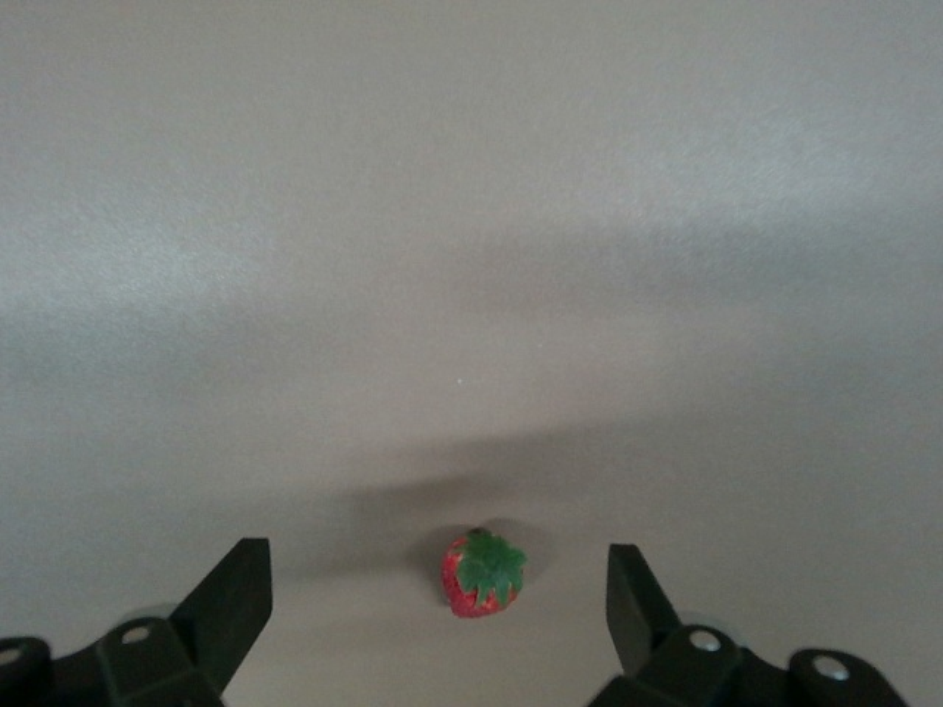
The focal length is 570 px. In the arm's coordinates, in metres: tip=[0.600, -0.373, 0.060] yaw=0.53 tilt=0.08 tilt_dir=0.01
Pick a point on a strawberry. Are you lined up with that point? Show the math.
Strawberry: pixel (482, 570)
Where the gripper would land: (439, 495)
Error right in the picture ≈ 0.015 m
Error up in the picture ≈ -0.024 m
Picture right, in the arm's axes = (cos(yaw), sin(yaw)) = (cos(0.53), sin(0.53)) = (0.863, 0.506)
Picture up, in the arm's axes = (-sin(yaw), cos(yaw)) = (-0.506, 0.863)
Move = error right × picture right + error up × picture up = 0.015 × (0.863, 0.506) + (-0.024) × (-0.506, 0.863) = (0.025, -0.013) m
Goal = tip + move = (0.600, -0.373) + (0.025, -0.013) = (0.625, -0.386) m
Length of the move = √(0.025² + (-0.013)²) = 0.028 m
Lined up (within 0.02 m)? 0.028 ≥ 0.02, so no
